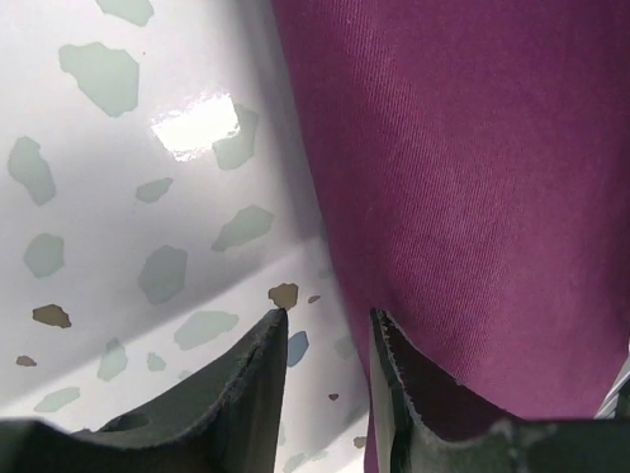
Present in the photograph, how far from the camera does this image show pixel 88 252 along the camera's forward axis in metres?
0.13

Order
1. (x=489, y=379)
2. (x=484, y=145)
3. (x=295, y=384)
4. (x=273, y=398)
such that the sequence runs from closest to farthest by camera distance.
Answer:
1. (x=273, y=398)
2. (x=484, y=145)
3. (x=489, y=379)
4. (x=295, y=384)

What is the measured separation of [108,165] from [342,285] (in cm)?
8.6

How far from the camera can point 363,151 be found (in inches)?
5.13

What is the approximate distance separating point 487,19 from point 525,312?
96 millimetres

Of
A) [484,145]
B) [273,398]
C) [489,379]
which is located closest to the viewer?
[273,398]

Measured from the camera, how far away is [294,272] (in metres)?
0.18

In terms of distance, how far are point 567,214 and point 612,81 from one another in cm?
4.8

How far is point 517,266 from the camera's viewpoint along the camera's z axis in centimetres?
15.4

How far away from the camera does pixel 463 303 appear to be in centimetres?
14.8

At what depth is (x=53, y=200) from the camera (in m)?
0.12

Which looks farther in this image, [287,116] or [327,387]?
[327,387]

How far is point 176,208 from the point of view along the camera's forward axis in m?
0.14

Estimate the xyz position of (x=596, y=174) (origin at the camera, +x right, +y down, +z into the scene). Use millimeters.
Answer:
(99, -22, 166)

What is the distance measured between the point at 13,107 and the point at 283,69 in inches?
2.65

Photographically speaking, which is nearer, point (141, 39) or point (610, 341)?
point (141, 39)

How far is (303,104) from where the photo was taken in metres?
0.14

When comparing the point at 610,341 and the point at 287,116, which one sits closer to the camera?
the point at 287,116

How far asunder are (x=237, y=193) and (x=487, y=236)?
2.98 inches

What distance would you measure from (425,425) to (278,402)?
68 mm

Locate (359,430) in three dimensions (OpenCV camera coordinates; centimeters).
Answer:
(2.2, 9.4, 23.9)

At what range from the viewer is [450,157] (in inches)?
5.22

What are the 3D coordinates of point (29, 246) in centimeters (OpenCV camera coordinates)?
(-6.9, 0.2, 12.6)
